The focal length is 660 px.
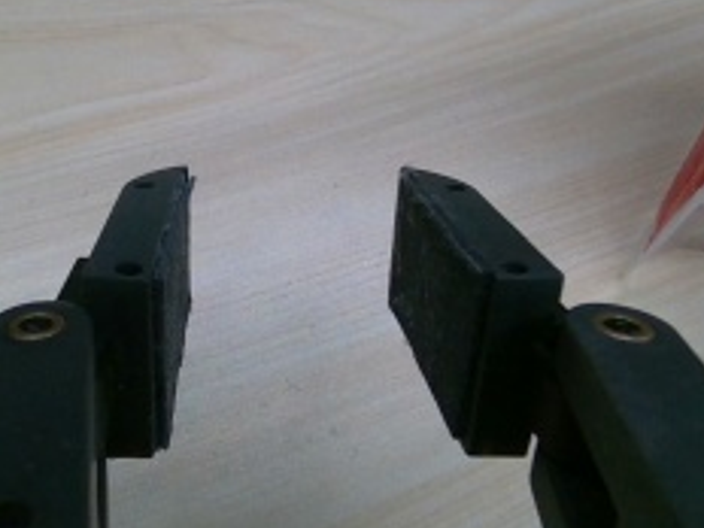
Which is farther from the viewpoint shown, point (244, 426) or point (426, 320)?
point (244, 426)

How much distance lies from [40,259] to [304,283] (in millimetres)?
63

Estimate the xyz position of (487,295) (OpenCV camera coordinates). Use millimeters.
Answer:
(16, 4, 82)

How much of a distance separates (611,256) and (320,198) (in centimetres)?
7.8

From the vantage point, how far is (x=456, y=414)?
3.57 inches

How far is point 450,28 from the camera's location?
0.733 ft

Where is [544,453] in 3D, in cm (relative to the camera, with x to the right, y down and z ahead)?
(2.1, 2.1, 8.0)

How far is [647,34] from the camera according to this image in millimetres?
244

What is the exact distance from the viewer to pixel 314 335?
153mm

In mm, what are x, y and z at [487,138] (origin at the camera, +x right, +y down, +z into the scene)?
(39, -37, 199)

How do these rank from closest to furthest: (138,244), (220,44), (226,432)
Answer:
(138,244), (226,432), (220,44)

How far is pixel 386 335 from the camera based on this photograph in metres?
0.158

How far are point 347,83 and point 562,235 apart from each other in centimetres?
7.5

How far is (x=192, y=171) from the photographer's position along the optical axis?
169 mm

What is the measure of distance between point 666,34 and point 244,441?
209 mm

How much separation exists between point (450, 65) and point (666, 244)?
3.20 inches

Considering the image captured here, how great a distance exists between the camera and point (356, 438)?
142mm

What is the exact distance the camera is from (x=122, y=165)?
0.164 meters

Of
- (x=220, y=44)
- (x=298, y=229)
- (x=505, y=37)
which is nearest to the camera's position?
(x=298, y=229)

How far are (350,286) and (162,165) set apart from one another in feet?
0.192

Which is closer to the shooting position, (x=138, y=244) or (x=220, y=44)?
(x=138, y=244)

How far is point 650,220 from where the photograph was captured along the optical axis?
196 millimetres
